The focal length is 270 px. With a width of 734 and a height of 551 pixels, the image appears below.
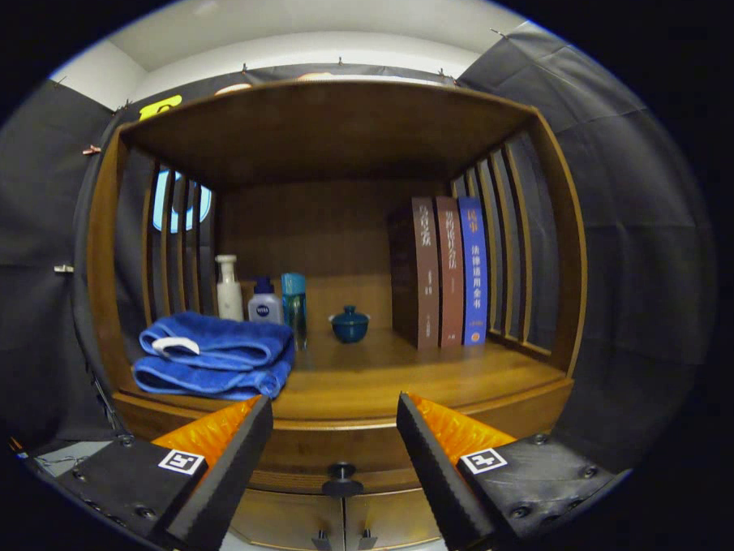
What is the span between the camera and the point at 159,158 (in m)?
0.33

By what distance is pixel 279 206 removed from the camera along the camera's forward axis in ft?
2.11

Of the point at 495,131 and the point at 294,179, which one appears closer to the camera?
the point at 495,131

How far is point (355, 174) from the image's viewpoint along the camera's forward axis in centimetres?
61.3

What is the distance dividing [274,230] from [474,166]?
52.1 cm

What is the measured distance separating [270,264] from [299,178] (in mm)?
263

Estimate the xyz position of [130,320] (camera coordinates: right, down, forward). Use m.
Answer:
(-1.110, 0.230, 0.874)

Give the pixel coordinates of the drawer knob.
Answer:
(342, 477)

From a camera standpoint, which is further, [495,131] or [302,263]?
[302,263]

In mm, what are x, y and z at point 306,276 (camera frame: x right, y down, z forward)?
(-149, 2, 652)

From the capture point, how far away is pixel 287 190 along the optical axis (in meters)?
0.65

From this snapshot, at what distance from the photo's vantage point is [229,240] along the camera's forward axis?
62.6cm

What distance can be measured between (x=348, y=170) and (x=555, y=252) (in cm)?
80.5

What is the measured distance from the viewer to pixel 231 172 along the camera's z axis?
49.8 centimetres

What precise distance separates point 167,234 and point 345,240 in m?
0.42

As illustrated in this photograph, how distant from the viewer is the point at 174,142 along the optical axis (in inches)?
12.03

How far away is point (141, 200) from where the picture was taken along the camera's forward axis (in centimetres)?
85.5
